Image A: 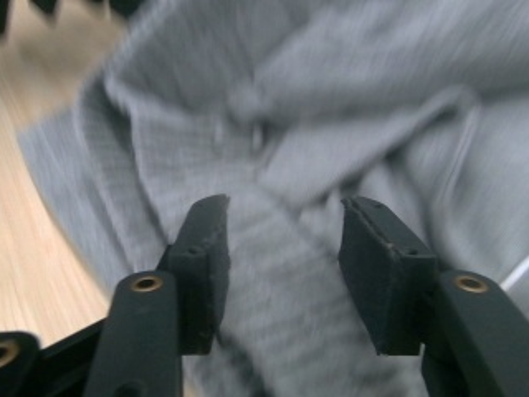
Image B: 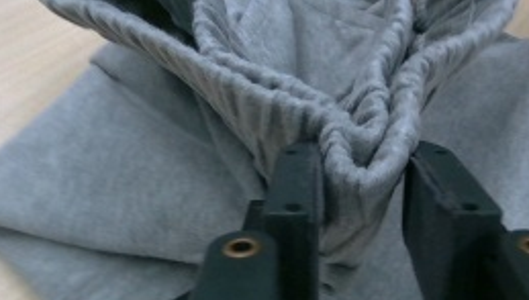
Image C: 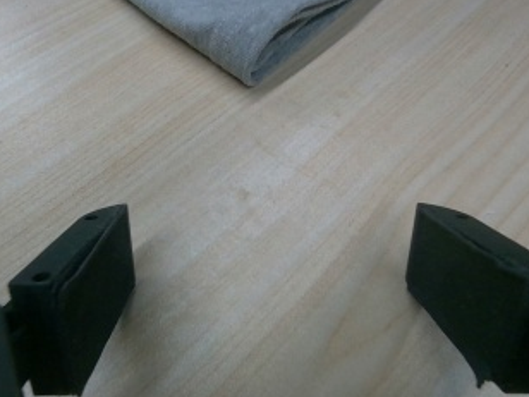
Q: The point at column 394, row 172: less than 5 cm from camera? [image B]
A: no
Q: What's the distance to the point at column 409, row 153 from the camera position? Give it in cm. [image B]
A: around 9.5 cm
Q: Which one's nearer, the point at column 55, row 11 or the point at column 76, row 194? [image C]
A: the point at column 76, row 194
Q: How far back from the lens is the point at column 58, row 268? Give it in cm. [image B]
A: around 15.9 cm
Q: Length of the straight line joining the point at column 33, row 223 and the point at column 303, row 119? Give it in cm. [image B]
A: around 10.2 cm
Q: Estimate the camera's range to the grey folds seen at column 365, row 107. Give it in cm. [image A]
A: around 18.1 cm
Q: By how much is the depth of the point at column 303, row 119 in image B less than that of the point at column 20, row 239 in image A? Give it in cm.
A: 5.7 cm
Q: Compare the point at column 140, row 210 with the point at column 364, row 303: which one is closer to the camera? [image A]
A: the point at column 364, row 303
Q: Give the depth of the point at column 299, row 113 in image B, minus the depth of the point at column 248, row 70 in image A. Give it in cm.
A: -8.7 cm
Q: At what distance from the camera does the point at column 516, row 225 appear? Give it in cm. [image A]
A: around 12.5 cm
